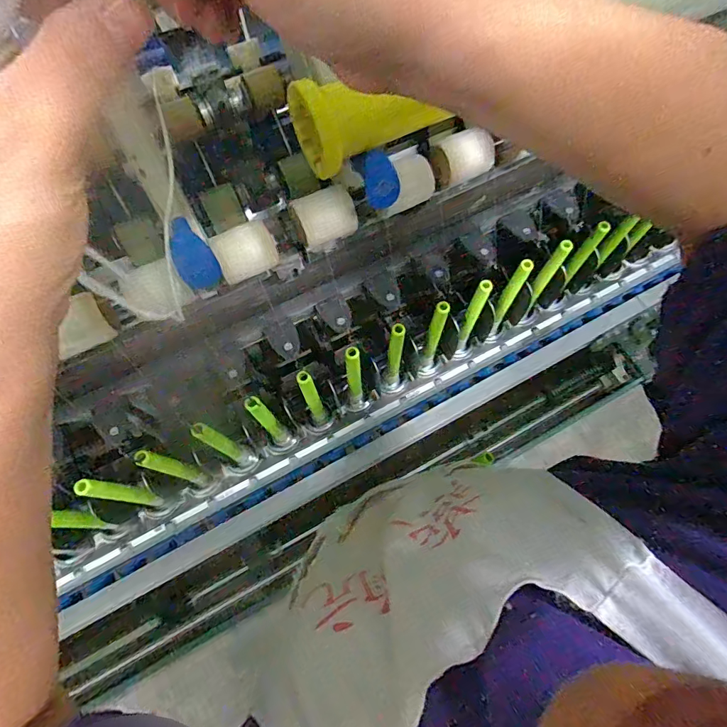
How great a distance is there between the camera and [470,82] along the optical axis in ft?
0.484

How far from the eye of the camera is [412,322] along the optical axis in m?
0.677

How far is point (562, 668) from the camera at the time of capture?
0.624 ft

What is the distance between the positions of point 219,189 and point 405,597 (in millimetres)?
344

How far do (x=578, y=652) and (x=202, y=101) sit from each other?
43.4cm

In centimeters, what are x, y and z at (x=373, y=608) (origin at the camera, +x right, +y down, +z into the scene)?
(0.6, 14.9, 26.5)

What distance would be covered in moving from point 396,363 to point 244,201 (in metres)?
0.354

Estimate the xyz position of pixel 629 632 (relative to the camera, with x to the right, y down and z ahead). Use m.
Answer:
(0.114, 0.115, 0.185)

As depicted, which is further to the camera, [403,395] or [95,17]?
[403,395]

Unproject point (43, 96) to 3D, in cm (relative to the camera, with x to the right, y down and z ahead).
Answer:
(-8.4, -7.0, 11.2)

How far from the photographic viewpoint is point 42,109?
0.112 meters

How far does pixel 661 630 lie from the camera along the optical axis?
0.177 m

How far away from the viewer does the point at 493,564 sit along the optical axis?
240mm

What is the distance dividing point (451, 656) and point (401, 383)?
56.0 cm

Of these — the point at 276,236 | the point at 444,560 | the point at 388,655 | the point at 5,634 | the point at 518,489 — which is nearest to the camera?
the point at 5,634

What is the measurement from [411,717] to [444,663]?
0.090 ft

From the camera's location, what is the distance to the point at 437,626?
0.752 feet

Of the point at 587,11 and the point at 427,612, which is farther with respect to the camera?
the point at 427,612

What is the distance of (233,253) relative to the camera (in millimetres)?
332

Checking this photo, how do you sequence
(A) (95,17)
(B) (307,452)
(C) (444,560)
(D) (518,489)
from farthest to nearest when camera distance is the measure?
(B) (307,452), (D) (518,489), (C) (444,560), (A) (95,17)

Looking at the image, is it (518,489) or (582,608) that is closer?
(582,608)

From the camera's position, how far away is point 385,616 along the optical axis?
0.831 ft

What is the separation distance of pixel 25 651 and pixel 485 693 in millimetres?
206
